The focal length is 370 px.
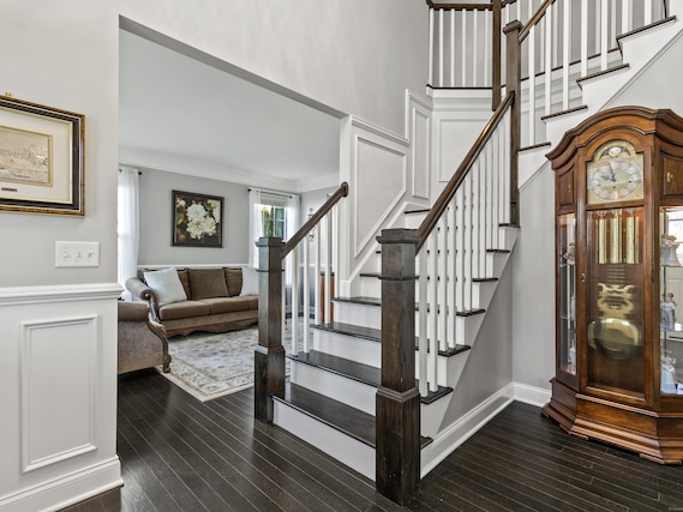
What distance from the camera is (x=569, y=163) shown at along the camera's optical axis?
2.36 m

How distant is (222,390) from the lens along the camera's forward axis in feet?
9.68

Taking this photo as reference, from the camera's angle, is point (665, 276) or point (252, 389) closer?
point (665, 276)

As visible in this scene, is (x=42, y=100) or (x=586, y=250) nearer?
(x=42, y=100)

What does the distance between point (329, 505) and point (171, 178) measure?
5.44 metres

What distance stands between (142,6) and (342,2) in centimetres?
164

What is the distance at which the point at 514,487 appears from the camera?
5.77 ft

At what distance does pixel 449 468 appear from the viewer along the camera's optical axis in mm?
1908

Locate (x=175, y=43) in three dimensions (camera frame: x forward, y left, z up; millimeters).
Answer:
(1937, 893, 1142)

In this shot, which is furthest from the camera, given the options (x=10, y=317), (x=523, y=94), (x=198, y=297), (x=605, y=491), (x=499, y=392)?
(x=198, y=297)

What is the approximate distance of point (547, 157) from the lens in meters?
2.51

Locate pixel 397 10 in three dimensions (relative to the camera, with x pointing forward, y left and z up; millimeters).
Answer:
(3360, -506, 2235)

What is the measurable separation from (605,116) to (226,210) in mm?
5563

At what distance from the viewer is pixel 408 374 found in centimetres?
170

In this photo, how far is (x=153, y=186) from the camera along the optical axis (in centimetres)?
555

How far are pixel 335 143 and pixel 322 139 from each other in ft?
0.74

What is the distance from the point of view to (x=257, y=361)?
2.37m

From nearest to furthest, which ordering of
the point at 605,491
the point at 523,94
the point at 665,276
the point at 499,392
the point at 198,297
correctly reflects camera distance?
1. the point at 605,491
2. the point at 665,276
3. the point at 499,392
4. the point at 523,94
5. the point at 198,297

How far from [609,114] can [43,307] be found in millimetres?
3033

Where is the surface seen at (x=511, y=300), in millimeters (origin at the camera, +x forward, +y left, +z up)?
(2855, -1292, -338)

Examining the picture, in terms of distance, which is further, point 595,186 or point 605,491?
point 595,186

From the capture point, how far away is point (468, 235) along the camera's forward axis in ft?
7.71

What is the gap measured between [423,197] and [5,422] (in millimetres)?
3388
